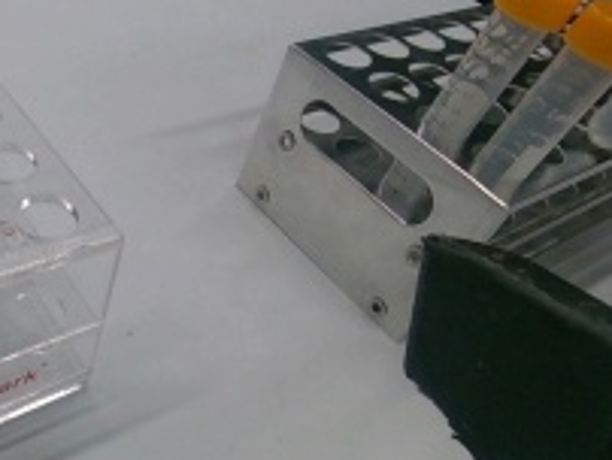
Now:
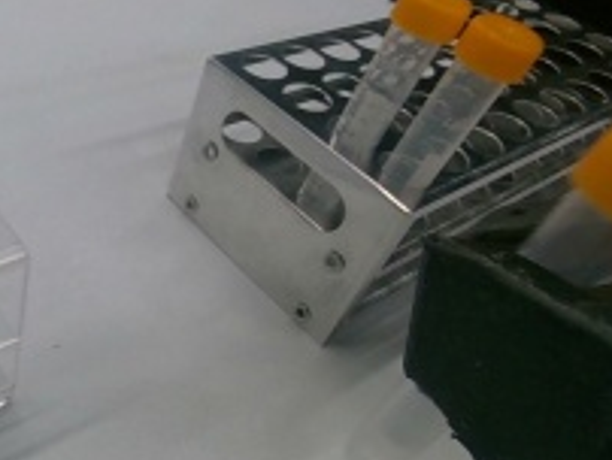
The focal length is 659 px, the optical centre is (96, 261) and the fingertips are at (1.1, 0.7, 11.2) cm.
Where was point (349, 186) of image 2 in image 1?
[439, 178]
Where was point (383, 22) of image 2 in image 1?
[464, 13]
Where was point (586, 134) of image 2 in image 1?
out of view
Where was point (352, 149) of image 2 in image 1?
[442, 141]
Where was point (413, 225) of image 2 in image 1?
[506, 220]
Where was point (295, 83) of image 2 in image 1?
[380, 71]
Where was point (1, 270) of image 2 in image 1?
[94, 251]
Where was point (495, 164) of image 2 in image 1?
[592, 161]
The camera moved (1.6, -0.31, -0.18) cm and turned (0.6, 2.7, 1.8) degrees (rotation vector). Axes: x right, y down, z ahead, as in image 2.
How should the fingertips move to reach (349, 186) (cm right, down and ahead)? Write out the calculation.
In image 1: (439, 178)
Lens distortion: small
Without the rotation = (439, 178) rotated by (-0.6, -2.7, -1.8) degrees = (397, 177)
Parallax in x = 397 - 349 = 48 px
Pixels from centre = 397 - 96 = 301 px
Depth = (focal length * move right - pixels from centre * move ahead) / parallax = (659 * 1.6 - 301 * (-0.18)) / 48 = (1054.4 - (-54.18)) / 48 = 1108.58 / 48 = 23.1 cm
Right of the camera = (x - centre x) * depth / focal length = (349 - 96) * 23.1 / 659 = 8.9 cm
Down from the camera = (y - centre y) * depth / focal length = (186 - 261) * 23.1 / 659 = -2.6 cm
Offset = (right, down, depth) - fingertips = (8.9, -2.6, 23.1) - (1.1, 0.7, 11.2) = (7.8, -3.3, 11.9) cm
If I closed now, would that point be between the fingertips? no
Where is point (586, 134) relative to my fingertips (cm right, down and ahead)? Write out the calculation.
In image 1: out of view, so can't triangulate
Depth by eye: about 27.8 cm
Right of the camera: about 20.9 cm
Down from the camera: about -5.4 cm
Offset = (right, down, depth) - fingertips = (20.9, -5.4, 27.8) - (1.1, 0.7, 11.2) = (19.8, -6.1, 16.6) cm
If I closed now, would that point be between the fingertips? no
